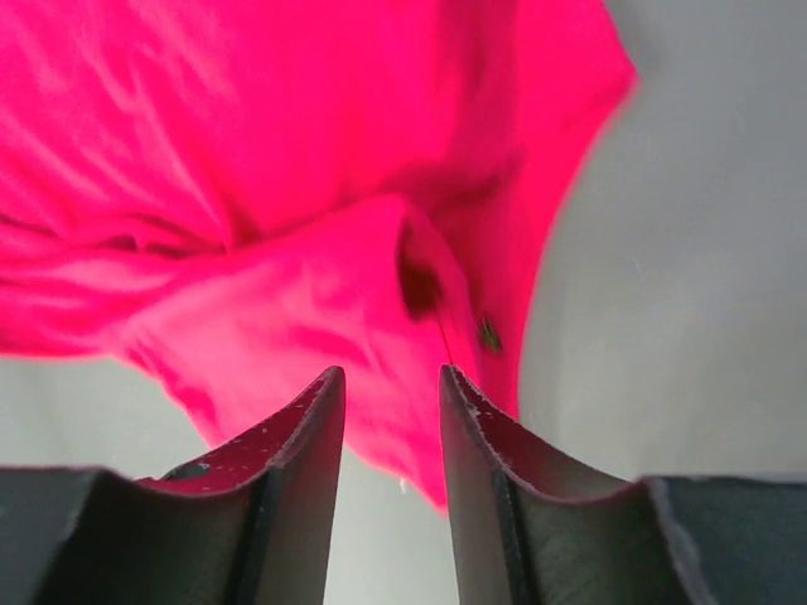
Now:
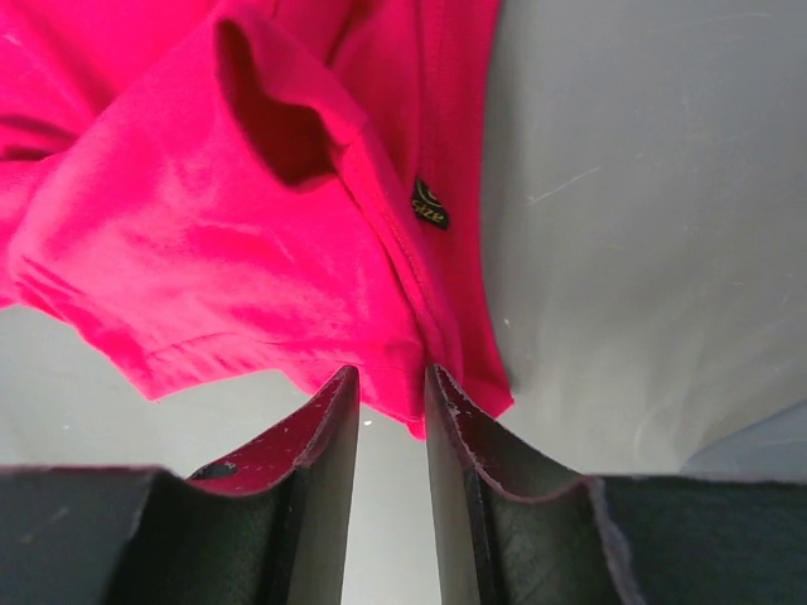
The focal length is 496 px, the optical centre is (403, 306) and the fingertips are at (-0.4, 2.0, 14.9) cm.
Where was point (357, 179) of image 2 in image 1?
[448, 315]
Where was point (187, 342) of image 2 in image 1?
[261, 404]
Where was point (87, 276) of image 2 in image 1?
[190, 347]
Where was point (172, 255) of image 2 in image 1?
[273, 343]
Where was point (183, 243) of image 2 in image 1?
[285, 336]
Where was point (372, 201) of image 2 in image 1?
[455, 330]
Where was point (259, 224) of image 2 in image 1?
[354, 332]
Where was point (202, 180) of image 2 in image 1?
[329, 299]
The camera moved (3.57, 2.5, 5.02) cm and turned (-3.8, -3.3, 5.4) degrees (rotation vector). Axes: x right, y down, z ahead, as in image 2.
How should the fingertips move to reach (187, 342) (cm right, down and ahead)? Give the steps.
In image 1: (261, 404)
Lens distortion: small
With the camera's turn undone = (261, 404) rotated by (3.8, 3.3, -5.4) degrees = (301, 380)
Parallax in x = 301 - 187 = 114 px
Pixels from centre = 301 - 403 = -102 px
Depth = (focal length * move right - pixels from centre * move ahead) / parallax = (496 * 3.57 - (-102) * 5.02) / 114 = (1770.72 - (-512.04)) / 114 = 2282.76 / 114 = 20.0 cm
Right of the camera = (x - centre x) * depth / focal length = (187 - 403) * 20.0 / 496 = -8.7 cm
Down from the camera = (y - centre y) * depth / focal length = (342 - 306) * 20.0 / 496 = 1.5 cm
Offset = (right, down, depth) - fingertips = (-8.7, 1.5, 20.0) - (-0.4, 2.0, 14.9) = (-8.3, -0.5, 5.1) cm
Between the fingers? no
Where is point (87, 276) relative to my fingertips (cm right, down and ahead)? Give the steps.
In image 1: (190, 347)
Lens distortion: small
With the camera's turn undone = (190, 347) rotated by (3.8, 3.3, -5.4) degrees = (227, 331)
Parallax in x = 227 - 87 = 140 px
Pixels from centre = 227 - 403 = -176 px
Depth = (focal length * move right - pixels from centre * move ahead) / parallax = (496 * 3.57 - (-176) * 5.02) / 140 = (1770.72 - (-883.52)) / 140 = 2654.24 / 140 = 19.0 cm
Right of the camera: about -12.3 cm
Down from the camera: about -1.2 cm
Offset = (right, down, depth) - fingertips = (-12.3, -1.2, 19.0) - (-0.4, 2.0, 14.9) = (-11.9, -3.2, 4.1) cm
Between the fingers? no
